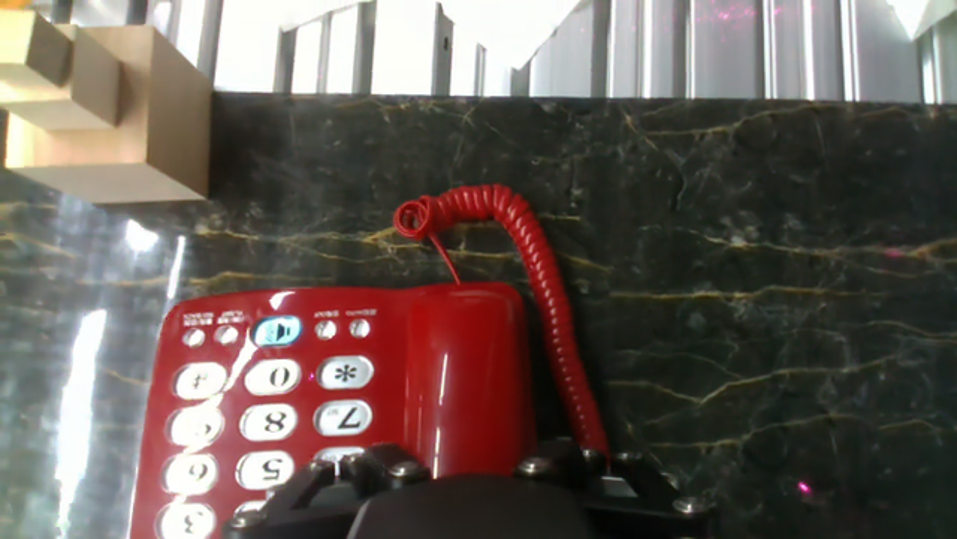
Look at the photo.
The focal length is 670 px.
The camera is 313 mm above the tabletop.
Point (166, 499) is 41 mm above the tabletop.
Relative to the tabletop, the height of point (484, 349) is 56 mm.
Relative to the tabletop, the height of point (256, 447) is 40 mm.
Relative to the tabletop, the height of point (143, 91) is 59 mm.
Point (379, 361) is 31 mm above the tabletop.
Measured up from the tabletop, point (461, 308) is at 52 mm.
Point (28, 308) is 0 mm above the tabletop.
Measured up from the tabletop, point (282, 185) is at 0 mm.
